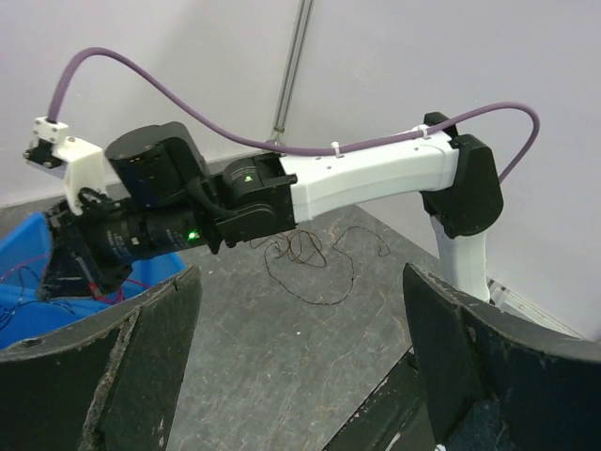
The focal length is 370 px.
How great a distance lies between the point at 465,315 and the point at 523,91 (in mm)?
828

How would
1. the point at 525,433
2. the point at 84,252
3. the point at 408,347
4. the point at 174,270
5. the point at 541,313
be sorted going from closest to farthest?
1. the point at 525,433
2. the point at 84,252
3. the point at 174,270
4. the point at 408,347
5. the point at 541,313

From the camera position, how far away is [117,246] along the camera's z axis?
346mm

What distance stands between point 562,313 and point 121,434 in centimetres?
97.5

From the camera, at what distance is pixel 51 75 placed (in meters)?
0.666

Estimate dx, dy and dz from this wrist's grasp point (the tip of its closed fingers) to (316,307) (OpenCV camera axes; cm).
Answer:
(2.2, 13.3, 54.2)

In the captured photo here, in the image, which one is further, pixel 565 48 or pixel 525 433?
pixel 565 48

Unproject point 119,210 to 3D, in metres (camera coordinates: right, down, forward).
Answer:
(-0.176, -0.015, 0.344)

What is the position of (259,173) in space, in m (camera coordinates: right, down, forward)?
(-0.045, -0.051, 0.353)

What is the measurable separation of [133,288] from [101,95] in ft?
1.382

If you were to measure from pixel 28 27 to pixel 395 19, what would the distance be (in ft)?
2.434

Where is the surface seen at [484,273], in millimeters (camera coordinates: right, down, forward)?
(254, 68, 523)

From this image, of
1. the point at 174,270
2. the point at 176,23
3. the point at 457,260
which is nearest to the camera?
the point at 457,260

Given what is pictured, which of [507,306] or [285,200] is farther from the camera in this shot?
[507,306]

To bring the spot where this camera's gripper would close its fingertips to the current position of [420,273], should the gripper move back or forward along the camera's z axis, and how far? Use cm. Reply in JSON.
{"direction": "back", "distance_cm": 2.2}

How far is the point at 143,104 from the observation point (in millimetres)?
827

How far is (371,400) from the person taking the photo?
563mm

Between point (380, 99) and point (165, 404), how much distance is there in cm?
95.6

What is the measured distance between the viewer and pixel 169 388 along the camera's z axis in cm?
11.4

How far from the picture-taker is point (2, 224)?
660mm

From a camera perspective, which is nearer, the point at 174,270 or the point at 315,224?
the point at 174,270

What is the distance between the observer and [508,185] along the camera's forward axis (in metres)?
0.819

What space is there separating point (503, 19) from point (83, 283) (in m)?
0.865

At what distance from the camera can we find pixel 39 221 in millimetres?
546

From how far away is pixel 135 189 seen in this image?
12.25 inches

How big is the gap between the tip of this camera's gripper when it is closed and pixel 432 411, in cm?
6.7

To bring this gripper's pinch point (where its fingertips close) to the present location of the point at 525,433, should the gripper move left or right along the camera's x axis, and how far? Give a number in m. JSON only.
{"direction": "right", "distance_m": 0.043}
